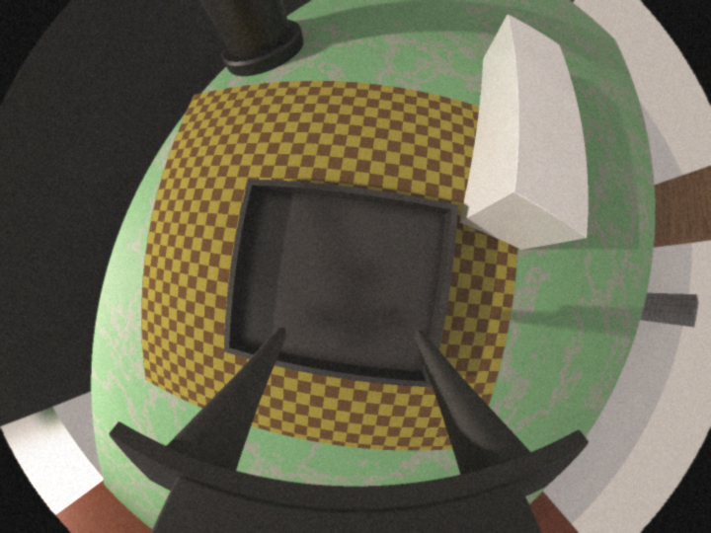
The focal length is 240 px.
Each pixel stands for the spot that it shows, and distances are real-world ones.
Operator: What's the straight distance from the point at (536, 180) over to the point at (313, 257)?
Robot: 14.4 centimeters
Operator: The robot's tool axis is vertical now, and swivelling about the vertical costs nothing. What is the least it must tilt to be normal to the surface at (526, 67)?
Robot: 0 deg
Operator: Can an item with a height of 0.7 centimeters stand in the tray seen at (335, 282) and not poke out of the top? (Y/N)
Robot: Y
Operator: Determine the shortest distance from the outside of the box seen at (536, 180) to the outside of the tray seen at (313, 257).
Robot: 0.9 centimeters
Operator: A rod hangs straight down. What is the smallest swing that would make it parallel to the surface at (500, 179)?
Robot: 0 deg
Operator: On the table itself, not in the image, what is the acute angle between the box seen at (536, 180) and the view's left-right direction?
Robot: 72 deg
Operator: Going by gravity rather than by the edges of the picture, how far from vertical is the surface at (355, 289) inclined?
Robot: 90 deg
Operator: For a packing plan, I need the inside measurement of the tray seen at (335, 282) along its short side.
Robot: 11.5 centimeters
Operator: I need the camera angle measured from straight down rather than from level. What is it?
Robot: 2 deg
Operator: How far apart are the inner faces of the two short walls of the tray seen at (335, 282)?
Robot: 13.7 centimeters
